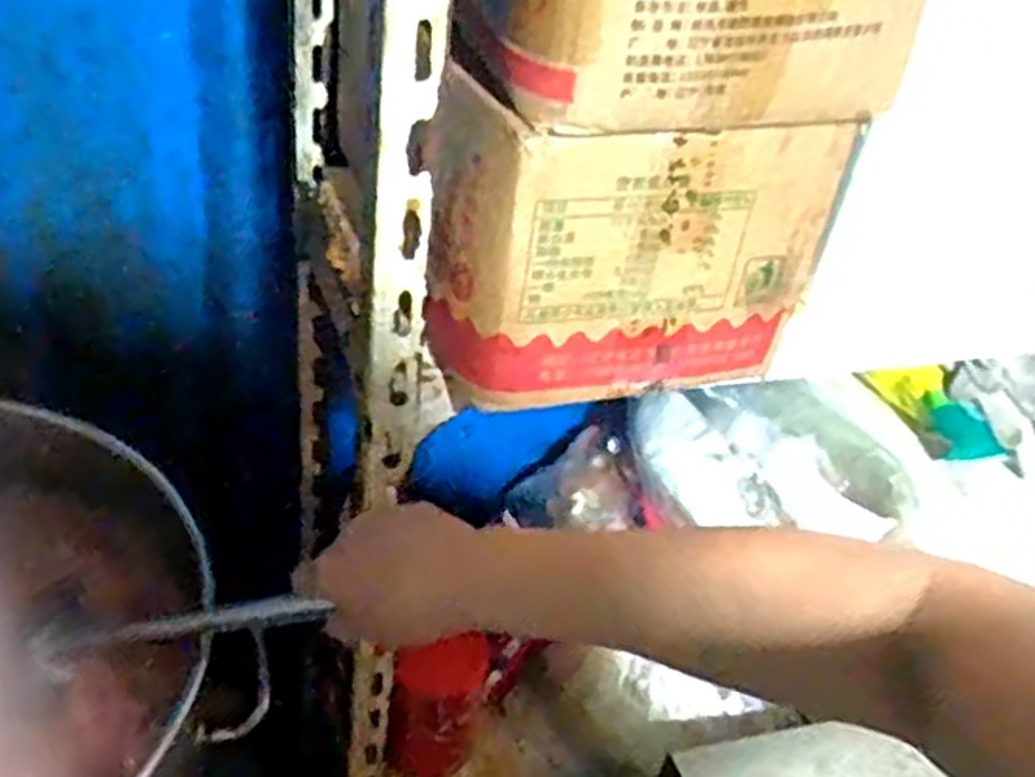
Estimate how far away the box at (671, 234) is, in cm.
57.5
